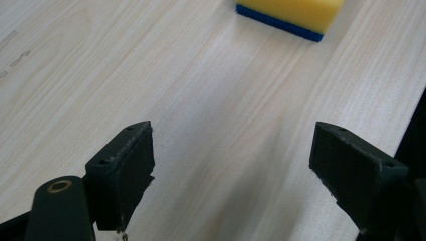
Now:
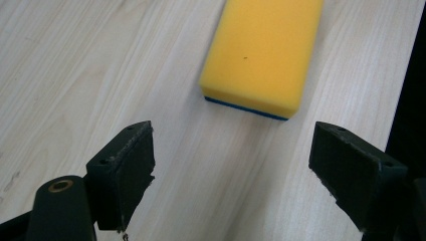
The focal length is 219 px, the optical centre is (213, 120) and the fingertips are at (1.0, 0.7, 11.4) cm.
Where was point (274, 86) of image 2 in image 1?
out of view
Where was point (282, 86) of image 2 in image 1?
out of view
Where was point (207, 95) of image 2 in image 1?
[239, 2]
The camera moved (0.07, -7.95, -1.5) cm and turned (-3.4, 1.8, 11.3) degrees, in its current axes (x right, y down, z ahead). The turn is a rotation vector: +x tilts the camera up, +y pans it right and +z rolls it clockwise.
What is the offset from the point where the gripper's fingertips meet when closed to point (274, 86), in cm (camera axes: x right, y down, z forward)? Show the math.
In image 1: out of view, so can't triangulate
Estimated depth: about 14.4 cm
Right of the camera = (x - centre x) * depth / focal length = (274 - 213) * 14.4 / 219 = 4.0 cm
Down from the camera = (y - centre y) * depth / focal length = (86 - 120) * 14.4 / 219 = -2.2 cm
Offset = (right, down, depth) - fingertips = (4.0, -2.2, 14.4) - (1.0, 0.7, 11.4) = (3.0, -2.9, 3.0) cm
Between the fingers? no
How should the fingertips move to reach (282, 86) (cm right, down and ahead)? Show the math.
In image 1: out of view, so can't triangulate
Estimated depth: about 14.3 cm
Right of the camera = (x - centre x) * depth / focal length = (282 - 213) * 14.3 / 219 = 4.5 cm
Down from the camera = (y - centre y) * depth / focal length = (86 - 120) * 14.3 / 219 = -2.2 cm
Offset = (right, down, depth) - fingertips = (4.5, -2.2, 14.3) - (1.0, 0.7, 11.4) = (3.5, -2.9, 2.9) cm
Between the fingers? no
